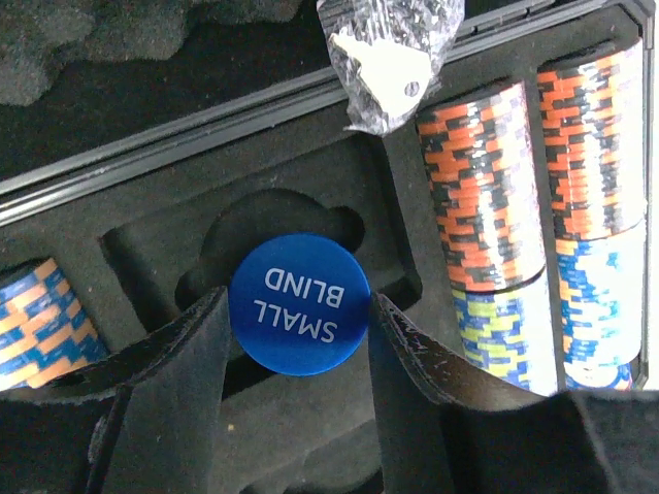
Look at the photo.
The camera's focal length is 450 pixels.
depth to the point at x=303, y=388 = 6.3 in.
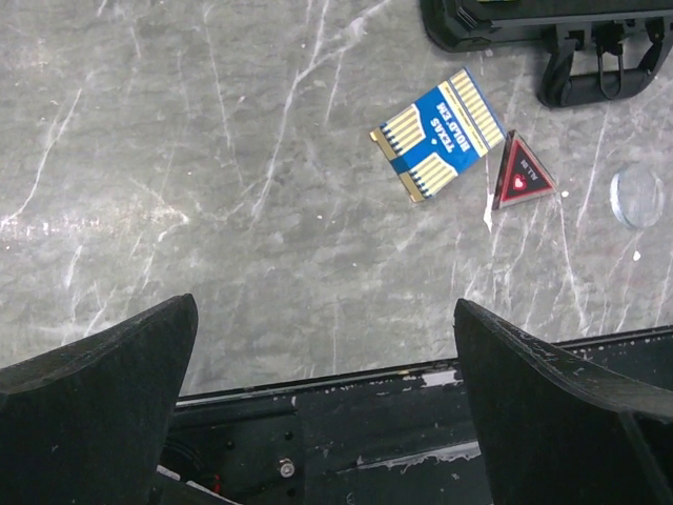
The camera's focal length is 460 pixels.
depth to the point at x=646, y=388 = 3.1 in.
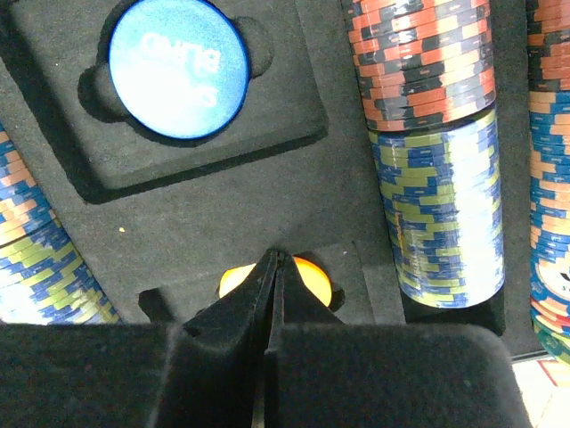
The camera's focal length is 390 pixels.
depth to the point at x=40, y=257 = 5.4 in.
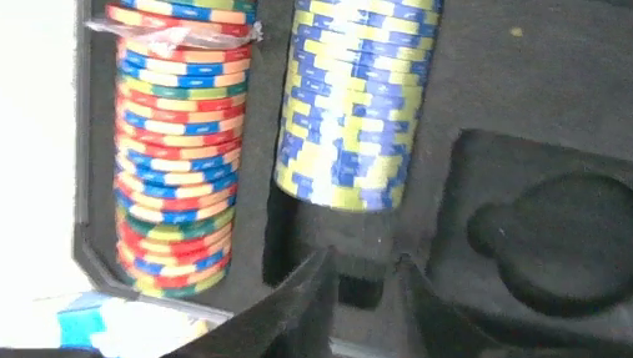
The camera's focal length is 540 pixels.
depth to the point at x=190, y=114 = 6.2 in.
